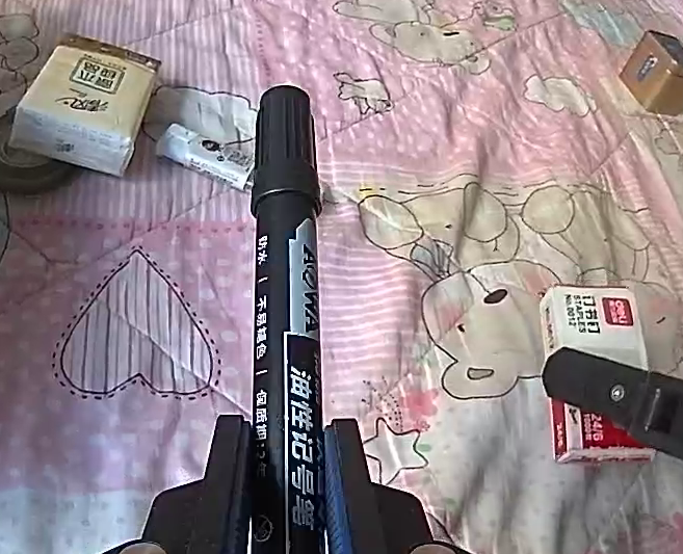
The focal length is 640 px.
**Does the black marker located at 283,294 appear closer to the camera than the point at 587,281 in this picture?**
yes

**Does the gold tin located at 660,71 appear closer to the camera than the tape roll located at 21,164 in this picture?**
no

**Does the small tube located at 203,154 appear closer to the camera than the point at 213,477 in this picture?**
no

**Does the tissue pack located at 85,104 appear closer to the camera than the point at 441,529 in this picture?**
no

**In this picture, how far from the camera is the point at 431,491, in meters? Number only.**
0.232

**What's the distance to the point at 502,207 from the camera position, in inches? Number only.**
13.4

